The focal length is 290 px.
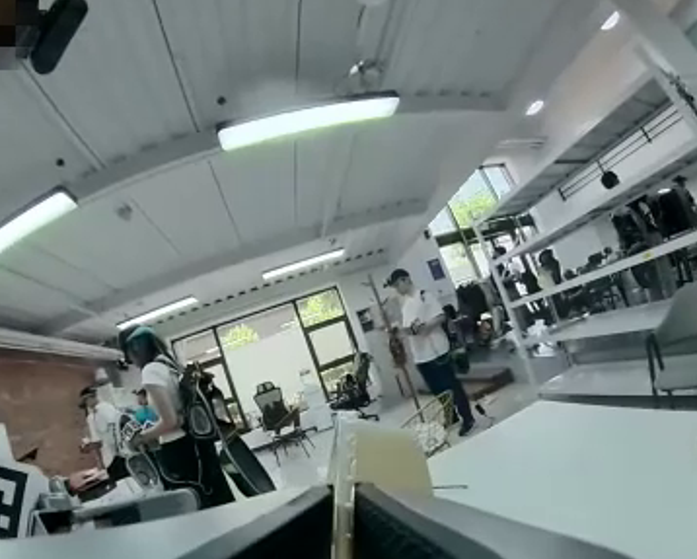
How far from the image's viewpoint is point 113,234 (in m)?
2.500

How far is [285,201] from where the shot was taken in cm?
332.3

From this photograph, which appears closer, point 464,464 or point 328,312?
point 464,464

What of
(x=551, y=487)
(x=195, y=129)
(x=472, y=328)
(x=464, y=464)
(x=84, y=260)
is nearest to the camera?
(x=551, y=487)

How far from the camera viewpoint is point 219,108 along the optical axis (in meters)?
1.906

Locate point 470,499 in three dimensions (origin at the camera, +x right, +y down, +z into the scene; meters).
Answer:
(0.222, 0.379, 0.406)

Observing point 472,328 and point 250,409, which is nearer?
point 250,409

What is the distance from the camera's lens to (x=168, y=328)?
467.7 cm

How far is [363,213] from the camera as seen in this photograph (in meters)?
4.207

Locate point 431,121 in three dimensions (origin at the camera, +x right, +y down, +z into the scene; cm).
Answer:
(80.7, -158.9, 283.7)

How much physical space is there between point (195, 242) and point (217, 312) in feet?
6.210

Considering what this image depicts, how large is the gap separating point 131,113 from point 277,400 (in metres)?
4.173

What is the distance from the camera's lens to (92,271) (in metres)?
2.780

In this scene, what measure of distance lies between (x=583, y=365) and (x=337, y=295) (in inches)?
149.77

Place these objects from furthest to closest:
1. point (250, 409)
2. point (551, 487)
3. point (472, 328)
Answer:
point (472, 328), point (250, 409), point (551, 487)

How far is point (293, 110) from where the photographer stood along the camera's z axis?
176.0cm

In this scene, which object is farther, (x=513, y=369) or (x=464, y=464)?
(x=513, y=369)

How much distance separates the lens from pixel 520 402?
2.554 m

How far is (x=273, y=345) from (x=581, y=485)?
4.816 m

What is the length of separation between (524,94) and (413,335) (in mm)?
2471

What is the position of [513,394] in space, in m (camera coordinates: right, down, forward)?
(1.843, 1.201, 2.843)

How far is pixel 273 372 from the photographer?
462.8cm

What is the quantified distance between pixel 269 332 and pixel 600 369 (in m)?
4.552
